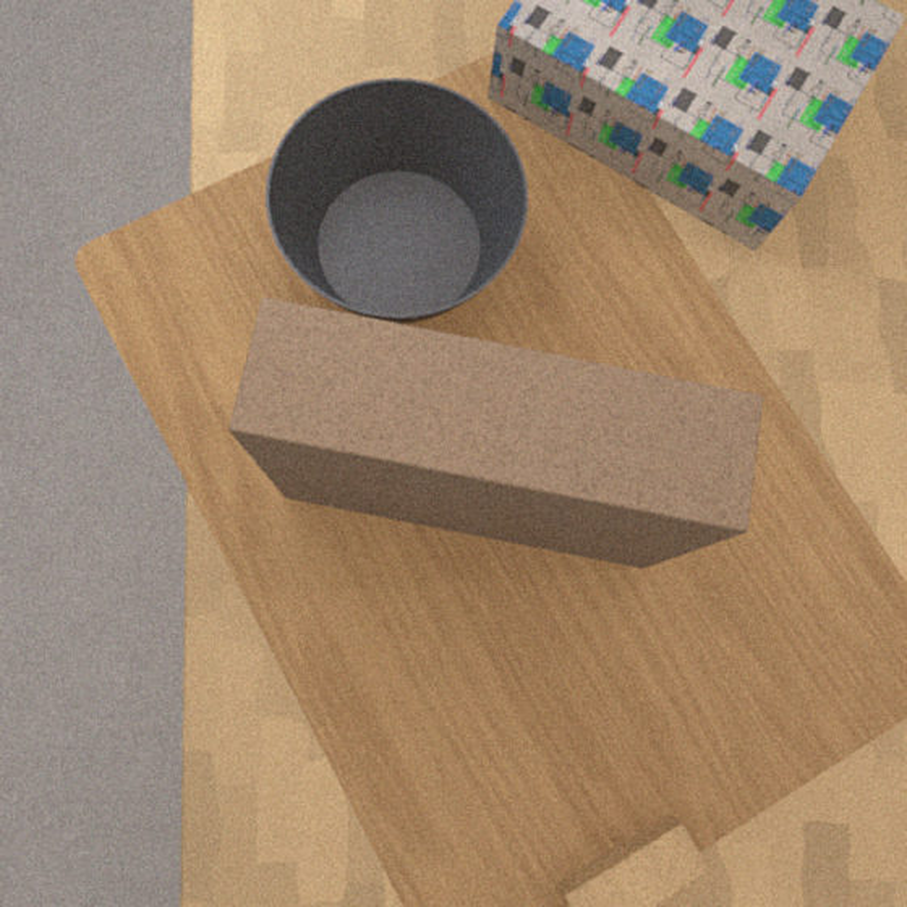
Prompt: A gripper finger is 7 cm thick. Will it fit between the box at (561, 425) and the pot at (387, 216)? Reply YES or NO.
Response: NO.

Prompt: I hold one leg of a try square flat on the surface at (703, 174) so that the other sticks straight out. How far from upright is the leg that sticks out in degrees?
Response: ~90°.

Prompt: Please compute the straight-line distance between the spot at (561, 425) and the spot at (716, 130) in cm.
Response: ~27 cm.

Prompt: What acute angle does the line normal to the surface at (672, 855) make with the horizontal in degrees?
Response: ~90°.

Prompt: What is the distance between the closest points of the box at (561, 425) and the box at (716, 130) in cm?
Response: ~17 cm.

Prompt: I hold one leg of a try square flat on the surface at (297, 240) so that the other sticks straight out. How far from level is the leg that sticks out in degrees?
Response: ~19°.

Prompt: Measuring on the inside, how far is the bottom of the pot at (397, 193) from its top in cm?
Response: ~7 cm.

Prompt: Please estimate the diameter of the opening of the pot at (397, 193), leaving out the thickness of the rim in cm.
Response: ~15 cm.

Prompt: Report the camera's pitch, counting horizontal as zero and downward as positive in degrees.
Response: ~77°.

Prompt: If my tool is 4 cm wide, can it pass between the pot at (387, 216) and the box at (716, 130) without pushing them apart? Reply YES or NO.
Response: YES.

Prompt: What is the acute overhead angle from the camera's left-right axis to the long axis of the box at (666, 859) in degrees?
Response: ~29°.

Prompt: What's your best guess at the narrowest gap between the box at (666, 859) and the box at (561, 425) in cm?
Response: ~15 cm.

